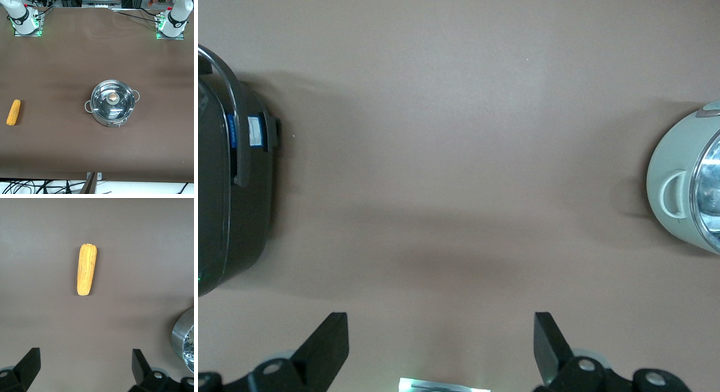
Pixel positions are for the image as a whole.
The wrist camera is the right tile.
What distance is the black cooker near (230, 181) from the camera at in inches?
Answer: About 17.6 inches.
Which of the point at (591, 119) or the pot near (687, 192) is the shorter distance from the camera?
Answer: The pot near (687, 192).
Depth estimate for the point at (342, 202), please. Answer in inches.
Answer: About 23.5 inches.
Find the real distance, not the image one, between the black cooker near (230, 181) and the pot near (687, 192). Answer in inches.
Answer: About 25.9 inches.
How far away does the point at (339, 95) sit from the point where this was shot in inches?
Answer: About 22.1 inches.
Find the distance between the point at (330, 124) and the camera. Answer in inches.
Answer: About 22.5 inches.
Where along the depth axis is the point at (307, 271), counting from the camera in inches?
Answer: About 24.5 inches.
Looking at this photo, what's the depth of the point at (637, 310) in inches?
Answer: About 24.5 inches.
